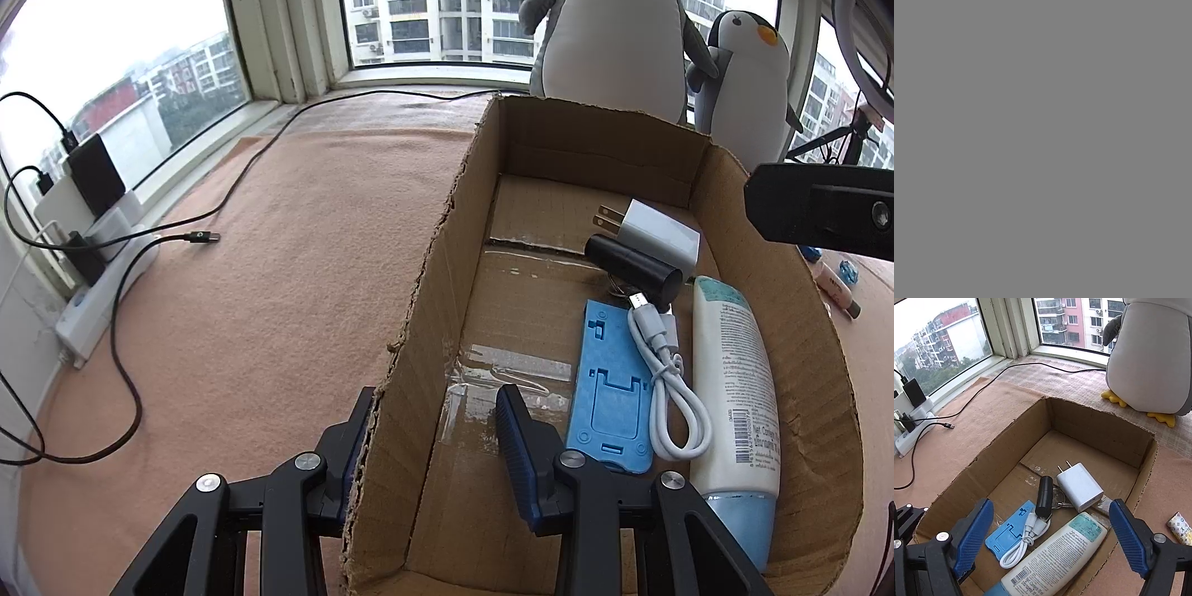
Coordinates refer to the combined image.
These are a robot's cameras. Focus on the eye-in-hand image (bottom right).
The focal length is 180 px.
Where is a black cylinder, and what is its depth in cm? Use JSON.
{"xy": [1045, 498], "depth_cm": 18.5}
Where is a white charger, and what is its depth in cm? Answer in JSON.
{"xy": [1080, 486], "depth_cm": 19.2}
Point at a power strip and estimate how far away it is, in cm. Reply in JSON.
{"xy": [916, 432], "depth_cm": 32.7}
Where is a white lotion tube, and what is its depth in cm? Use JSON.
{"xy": [1053, 559], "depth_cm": 14.5}
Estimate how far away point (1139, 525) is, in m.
0.079
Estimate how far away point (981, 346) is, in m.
0.466
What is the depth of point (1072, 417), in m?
0.246
